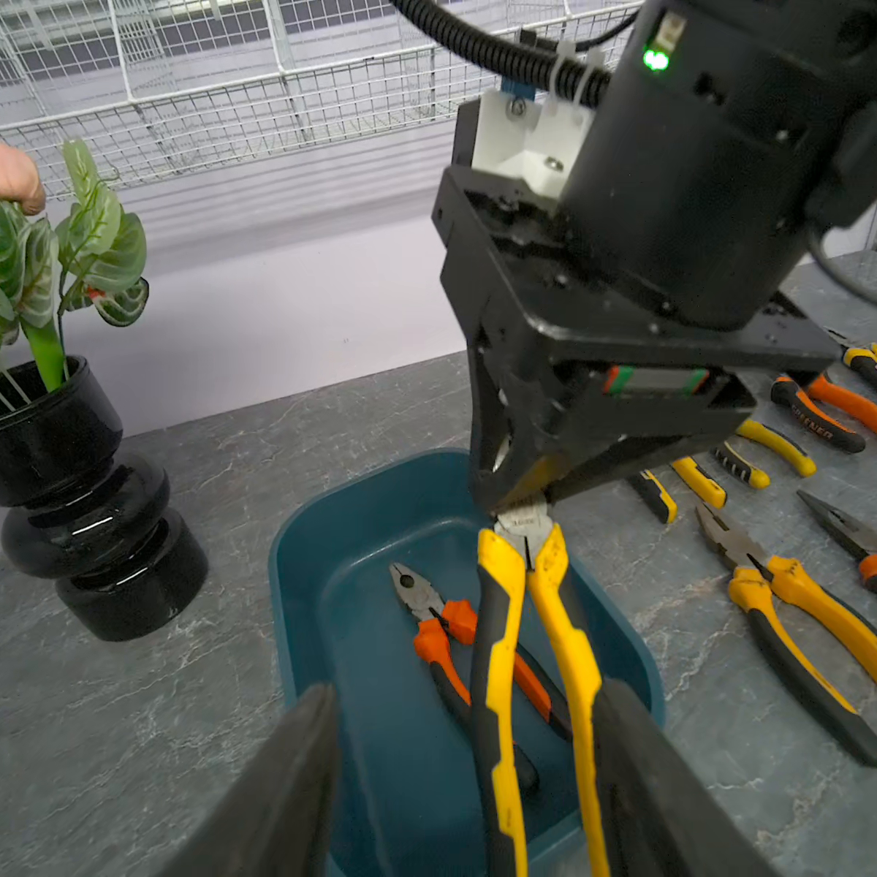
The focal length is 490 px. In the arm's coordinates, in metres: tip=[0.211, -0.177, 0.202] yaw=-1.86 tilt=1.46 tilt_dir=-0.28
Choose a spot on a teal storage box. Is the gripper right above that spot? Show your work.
Teal storage box: at (346, 577)
Where the gripper would land: (487, 845)
Offset right in the image ~ -0.108 m
Offset up in the image ~ 0.207 m
Image right, in the arm's axes = (cos(yaw), sin(yaw)) = (cos(-1.86), sin(-1.86)) = (-0.285, -0.958)
Image up, in the arm's axes = (-sin(yaw), cos(yaw)) = (0.958, -0.285)
Move = offset right * image right + offset up * image up = -0.108 * (-0.285, -0.958) + 0.207 * (0.958, -0.285) = (0.229, 0.044) m
Target = tip + move = (0.211, -0.177) + (0.229, 0.044) = (0.440, -0.133) m
Length of the move = sqrt(0.229**2 + 0.044**2) = 0.233 m
Lined up (within 0.02 m)? 0.233 >= 0.02, so no
